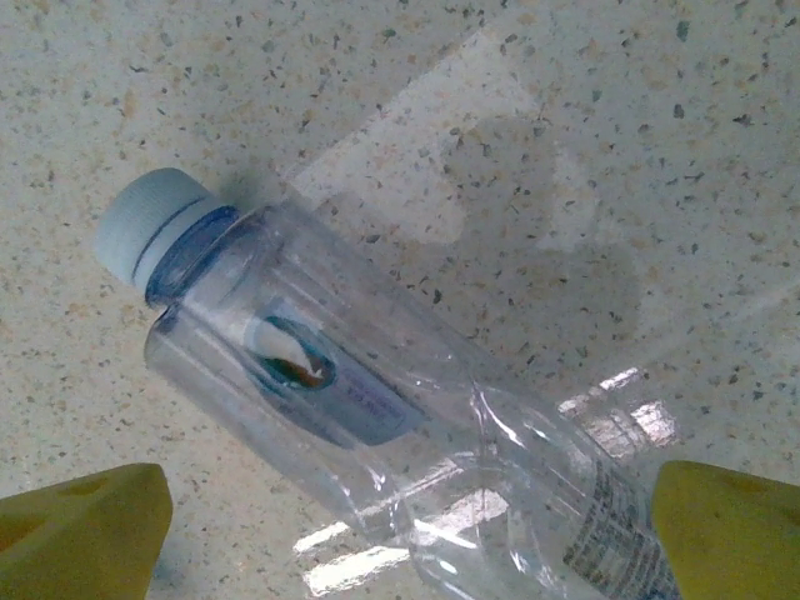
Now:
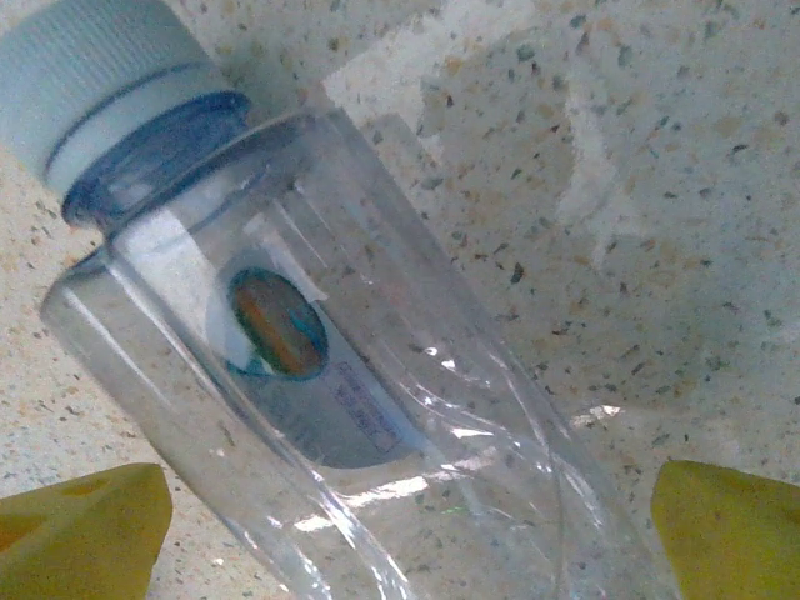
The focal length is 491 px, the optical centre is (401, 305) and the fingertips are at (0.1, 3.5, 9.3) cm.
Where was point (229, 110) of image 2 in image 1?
[226, 217]
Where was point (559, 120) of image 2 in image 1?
[451, 192]
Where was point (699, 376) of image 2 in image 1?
[574, 363]
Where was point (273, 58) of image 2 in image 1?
[263, 164]
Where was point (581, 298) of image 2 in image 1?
[483, 311]
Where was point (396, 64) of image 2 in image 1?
[342, 163]
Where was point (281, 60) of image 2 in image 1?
[269, 165]
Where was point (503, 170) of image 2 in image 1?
[419, 227]
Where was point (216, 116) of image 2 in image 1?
[220, 221]
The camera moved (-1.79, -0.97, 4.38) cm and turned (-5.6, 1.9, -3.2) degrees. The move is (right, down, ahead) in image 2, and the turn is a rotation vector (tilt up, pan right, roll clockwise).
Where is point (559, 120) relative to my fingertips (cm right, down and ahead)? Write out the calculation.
Same point in image 1: (451, 192)
Lens distortion: small
With the camera's turn undone = (451, 192) rotated by (5.6, -1.9, 3.2) degrees = (443, 143)
Shift in x = 443 - 559 = -116 px
Pixels from centre = 443 - 401 = 42 px
Depth = (focal length * move right - pixels from centre * move ahead) / shift = (491 * (-1.79) - 42 * 4.38) / (-116) = (-878.89 - 183.96) / (-116) = -1062.85 / (-116) = 9.2 cm
Right of the camera = (x - centre x) * depth / focal length = (559 - 401) * 9.2 / 491 = 3.0 cm
Down from the camera = (y - centre y) * depth / focal length = (120 - 305) * 9.2 / 491 = -3.5 cm
Offset = (right, down, depth) - fingertips = (3.0, -3.5, 9.2) - (0.1, 3.5, 9.3) = (2.9, -7.0, -0.1) cm
Between the fingers? no
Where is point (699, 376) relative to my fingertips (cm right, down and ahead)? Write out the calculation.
Same point in image 1: (574, 363)
Lens distortion: small
With the camera's turn undone = (574, 363) rotated by (5.6, -1.9, 3.2) degrees = (553, 323)
Shift in x = 553 - 699 = -146 px
Pixels from centre = 553 - 401 = 152 px
Depth = (focal length * move right - pixels from centre * move ahead) / shift = (491 * (-1.79) - 152 * 4.38) / (-146) = (-878.89 - 665.76) / (-146) = -1544.65 / (-146) = 10.6 cm
Right of the camera = (x - centre x) * depth / focal length = (699 - 401) * 10.6 / 491 = 6.4 cm
Down from the camera = (y - centre y) * depth / focal length = (376 - 305) * 10.6 / 491 = 1.5 cm
Offset = (right, down, depth) - fingertips = (6.4, 1.5, 10.6) - (0.1, 3.5, 9.3) = (6.3, -2.0, 1.3) cm
Between the fingers? no
